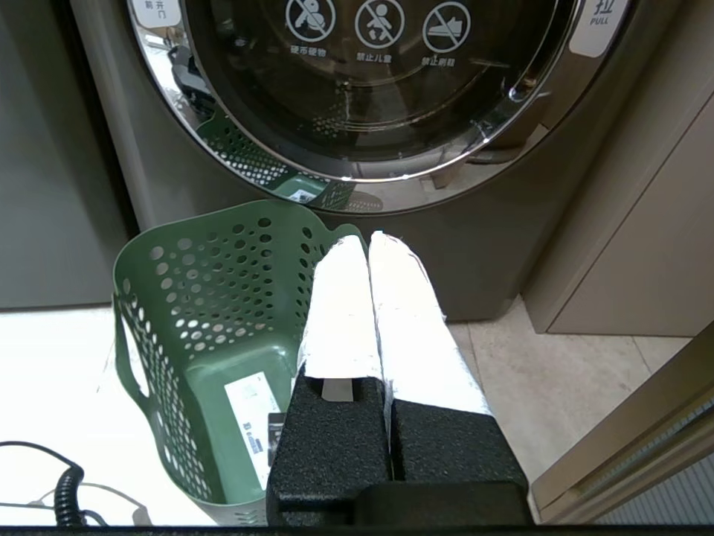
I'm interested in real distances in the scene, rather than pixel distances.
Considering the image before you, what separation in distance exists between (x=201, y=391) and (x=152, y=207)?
308 mm

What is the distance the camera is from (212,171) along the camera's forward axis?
2.071ft

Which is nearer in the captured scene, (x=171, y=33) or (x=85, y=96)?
(x=171, y=33)

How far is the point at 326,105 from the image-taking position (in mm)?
574

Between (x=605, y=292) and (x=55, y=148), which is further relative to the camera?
(x=605, y=292)

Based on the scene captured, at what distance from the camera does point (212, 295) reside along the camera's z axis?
0.73 meters

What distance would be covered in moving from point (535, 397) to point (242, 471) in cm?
50.7

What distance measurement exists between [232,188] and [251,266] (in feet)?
0.42

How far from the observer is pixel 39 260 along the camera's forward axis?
74.6 centimetres

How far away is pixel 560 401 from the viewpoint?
85.9 centimetres

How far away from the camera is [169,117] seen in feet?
1.87

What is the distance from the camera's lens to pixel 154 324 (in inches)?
25.93

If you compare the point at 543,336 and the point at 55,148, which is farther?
the point at 543,336

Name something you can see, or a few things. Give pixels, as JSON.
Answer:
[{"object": "coiled black cable", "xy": [65, 491]}]

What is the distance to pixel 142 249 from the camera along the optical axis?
1.973 feet

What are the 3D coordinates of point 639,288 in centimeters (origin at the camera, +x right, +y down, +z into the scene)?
(48.2, 3.5, 85.8)

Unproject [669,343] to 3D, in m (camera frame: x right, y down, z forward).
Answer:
(0.612, 0.149, 0.989)

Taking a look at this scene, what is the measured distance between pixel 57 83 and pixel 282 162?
0.29 metres
